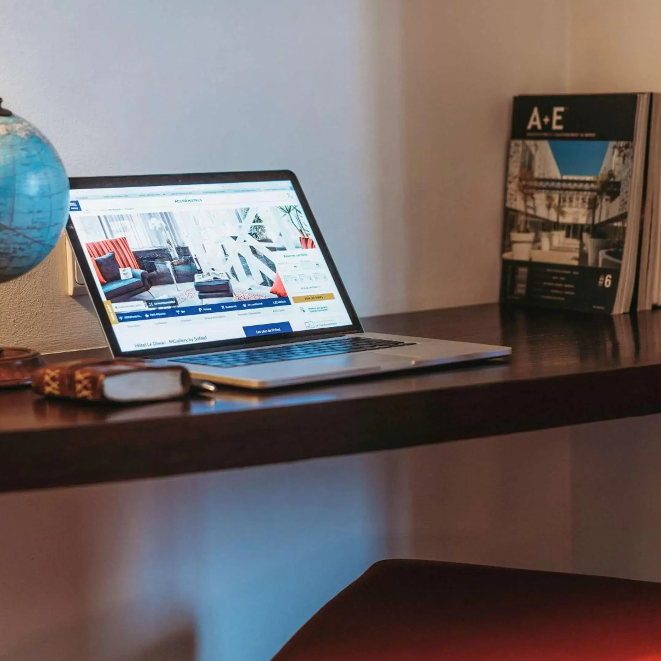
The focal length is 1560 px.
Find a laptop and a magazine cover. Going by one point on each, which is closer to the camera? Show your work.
Laptop: pixel (228, 281), depth ≈ 181.3 cm
Magazine cover: pixel (570, 200), depth ≈ 210.6 cm
Compare the depths: 181.3 < 210.6
Answer: laptop
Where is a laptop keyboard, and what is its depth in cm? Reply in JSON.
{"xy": [291, 352], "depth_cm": 170.2}
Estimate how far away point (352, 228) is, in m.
2.089
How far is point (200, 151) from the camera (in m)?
1.947
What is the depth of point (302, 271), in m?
1.870
